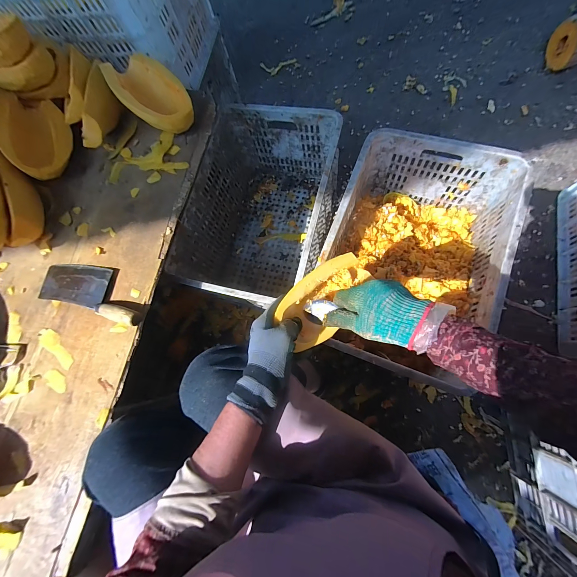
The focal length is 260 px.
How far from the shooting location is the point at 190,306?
841mm

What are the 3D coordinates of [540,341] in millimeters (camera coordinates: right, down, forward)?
(670, 140, 696)

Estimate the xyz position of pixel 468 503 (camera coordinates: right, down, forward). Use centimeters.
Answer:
(28.5, 34.1, 41.5)

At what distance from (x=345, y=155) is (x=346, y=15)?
615 mm

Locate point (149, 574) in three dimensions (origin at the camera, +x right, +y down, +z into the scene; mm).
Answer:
(-117, 243, 222)

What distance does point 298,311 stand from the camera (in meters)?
0.393

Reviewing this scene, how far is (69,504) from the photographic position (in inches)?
17.29

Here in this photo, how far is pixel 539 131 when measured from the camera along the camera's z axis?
810mm

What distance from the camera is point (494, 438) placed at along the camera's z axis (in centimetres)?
65.0

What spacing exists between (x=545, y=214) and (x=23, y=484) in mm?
1365

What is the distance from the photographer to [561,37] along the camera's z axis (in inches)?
31.10

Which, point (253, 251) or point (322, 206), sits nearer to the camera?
point (322, 206)

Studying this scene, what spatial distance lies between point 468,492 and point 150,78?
0.991 meters

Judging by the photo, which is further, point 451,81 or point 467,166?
point 451,81

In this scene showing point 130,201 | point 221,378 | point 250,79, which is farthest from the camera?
point 250,79

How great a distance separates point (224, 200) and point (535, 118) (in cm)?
100.1

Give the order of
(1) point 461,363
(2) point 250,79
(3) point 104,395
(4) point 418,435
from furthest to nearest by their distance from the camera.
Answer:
(2) point 250,79, (4) point 418,435, (3) point 104,395, (1) point 461,363

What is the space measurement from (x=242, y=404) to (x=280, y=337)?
0.090 meters

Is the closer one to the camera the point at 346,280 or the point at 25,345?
the point at 346,280

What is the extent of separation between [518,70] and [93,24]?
3.965ft

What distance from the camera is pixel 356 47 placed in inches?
38.53

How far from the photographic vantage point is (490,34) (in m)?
0.909

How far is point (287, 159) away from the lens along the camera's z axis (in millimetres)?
831
